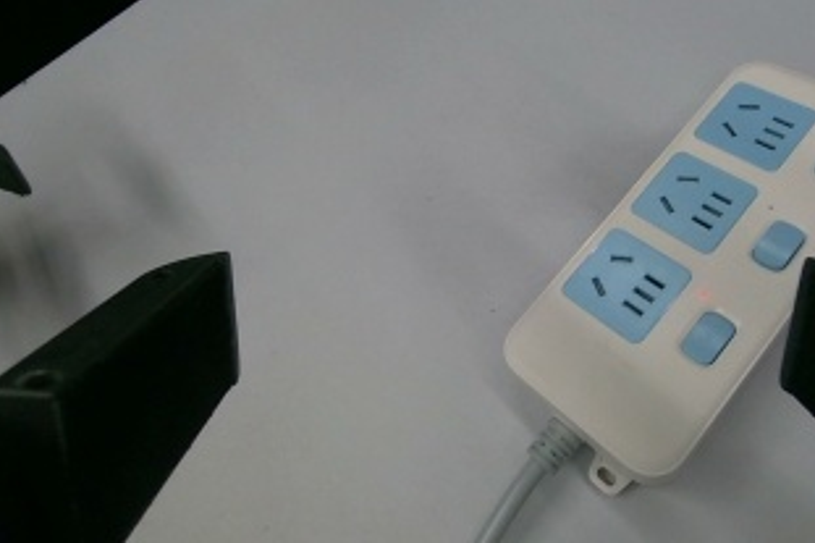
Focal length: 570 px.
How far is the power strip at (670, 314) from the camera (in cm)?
18.7
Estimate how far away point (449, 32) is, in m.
0.337
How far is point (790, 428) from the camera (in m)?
0.193
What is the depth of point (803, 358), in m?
0.089
